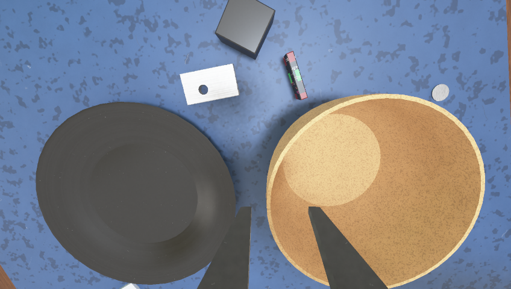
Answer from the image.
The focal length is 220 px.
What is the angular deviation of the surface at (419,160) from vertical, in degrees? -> 12
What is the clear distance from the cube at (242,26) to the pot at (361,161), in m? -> 0.077
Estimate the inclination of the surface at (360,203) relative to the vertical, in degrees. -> 24
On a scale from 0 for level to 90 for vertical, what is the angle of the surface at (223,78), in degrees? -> 0
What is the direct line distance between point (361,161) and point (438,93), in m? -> 0.120
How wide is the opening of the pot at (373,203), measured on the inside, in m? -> 0.169
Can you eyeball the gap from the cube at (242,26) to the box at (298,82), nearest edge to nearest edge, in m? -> 0.028
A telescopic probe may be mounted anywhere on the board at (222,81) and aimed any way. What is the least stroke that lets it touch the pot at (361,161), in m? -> 0.071
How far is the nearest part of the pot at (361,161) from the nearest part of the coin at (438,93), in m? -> 0.073
